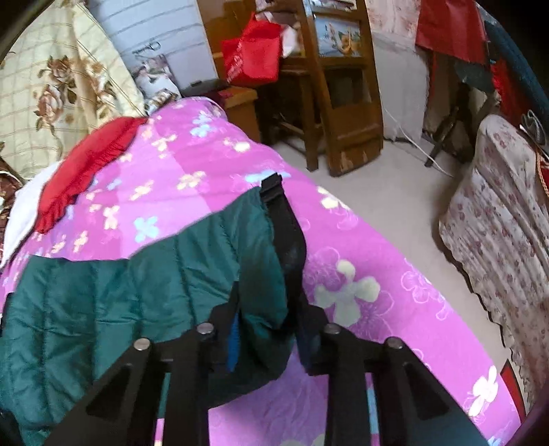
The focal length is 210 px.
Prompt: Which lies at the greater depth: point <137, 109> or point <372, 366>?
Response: point <137, 109>

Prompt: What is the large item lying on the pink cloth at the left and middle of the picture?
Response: It is a dark green jacket with its sleeve stretched out.

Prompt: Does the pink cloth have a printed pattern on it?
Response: Yes, it does.

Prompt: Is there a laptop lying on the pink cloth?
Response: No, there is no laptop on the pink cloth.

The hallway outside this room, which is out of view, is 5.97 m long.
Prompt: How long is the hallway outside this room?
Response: 5.97 m

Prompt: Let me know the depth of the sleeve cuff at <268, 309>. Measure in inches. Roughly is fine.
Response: 4

